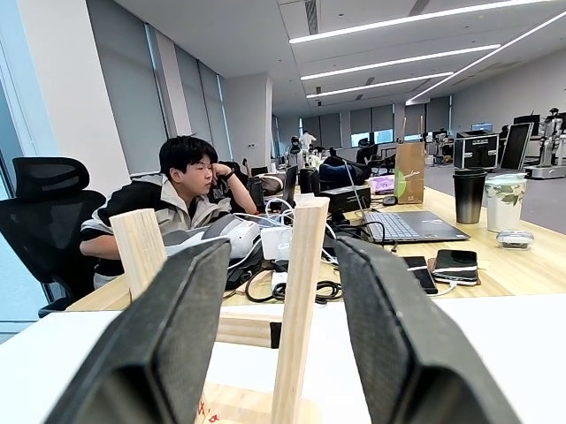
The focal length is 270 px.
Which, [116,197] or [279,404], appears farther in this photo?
[116,197]

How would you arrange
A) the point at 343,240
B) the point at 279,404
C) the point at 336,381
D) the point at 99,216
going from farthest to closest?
the point at 99,216, the point at 336,381, the point at 279,404, the point at 343,240

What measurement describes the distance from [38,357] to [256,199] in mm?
1086

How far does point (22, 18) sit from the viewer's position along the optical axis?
114.8 cm

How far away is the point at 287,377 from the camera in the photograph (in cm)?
20.1

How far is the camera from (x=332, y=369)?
13.43 inches

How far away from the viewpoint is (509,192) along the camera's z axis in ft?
2.29

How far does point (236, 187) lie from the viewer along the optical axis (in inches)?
51.35

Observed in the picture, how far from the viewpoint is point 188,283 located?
66mm

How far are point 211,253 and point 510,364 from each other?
40.2 centimetres

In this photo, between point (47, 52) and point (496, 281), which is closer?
point (496, 281)

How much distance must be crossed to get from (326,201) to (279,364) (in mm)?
127

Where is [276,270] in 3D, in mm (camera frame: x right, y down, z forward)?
(-15, 96, 603)

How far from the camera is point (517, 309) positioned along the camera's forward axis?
406 mm

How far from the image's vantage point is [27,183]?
1.00 meters

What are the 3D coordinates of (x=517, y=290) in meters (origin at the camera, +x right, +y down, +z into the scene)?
(0.409, 0.108, 0.467)

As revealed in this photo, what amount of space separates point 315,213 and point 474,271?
496 millimetres

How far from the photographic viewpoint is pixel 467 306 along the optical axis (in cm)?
43.2

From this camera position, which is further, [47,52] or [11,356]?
[47,52]

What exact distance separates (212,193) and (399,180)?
888 millimetres

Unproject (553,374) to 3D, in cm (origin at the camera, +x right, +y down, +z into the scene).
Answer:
(30.0, 16.3, 29.0)

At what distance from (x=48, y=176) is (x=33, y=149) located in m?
0.45

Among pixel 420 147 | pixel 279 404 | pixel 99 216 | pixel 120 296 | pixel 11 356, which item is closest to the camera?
pixel 279 404
